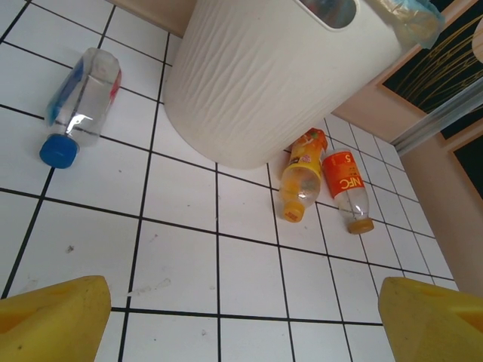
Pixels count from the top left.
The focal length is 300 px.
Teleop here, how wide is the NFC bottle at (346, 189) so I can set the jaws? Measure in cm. approx. 5.8 centimeters
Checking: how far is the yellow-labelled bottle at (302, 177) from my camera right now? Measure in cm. approx. 47.3 centimeters
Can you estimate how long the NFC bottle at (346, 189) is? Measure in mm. approx. 153 millimeters
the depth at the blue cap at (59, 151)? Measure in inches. approx. 11.5 inches
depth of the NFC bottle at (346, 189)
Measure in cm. approx. 53.2 centimeters
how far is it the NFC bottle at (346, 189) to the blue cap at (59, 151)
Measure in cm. approx. 44.2 centimeters
